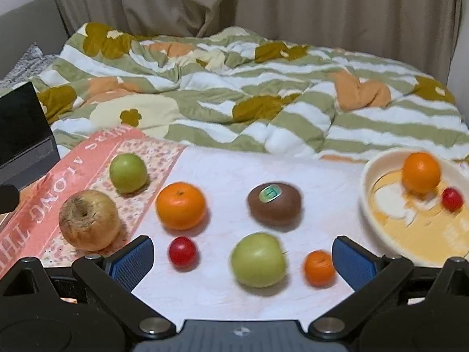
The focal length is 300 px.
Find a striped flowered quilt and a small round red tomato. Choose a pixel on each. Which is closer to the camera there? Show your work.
Striped flowered quilt: at (237, 90), depth ~ 91.1 cm
Small round red tomato: at (182, 251), depth ~ 29.1 cm
Compare the depths: 29.1 < 91.1
Answer: small round red tomato
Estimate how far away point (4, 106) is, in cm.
71.3
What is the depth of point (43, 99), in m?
0.891
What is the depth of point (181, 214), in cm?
31.6
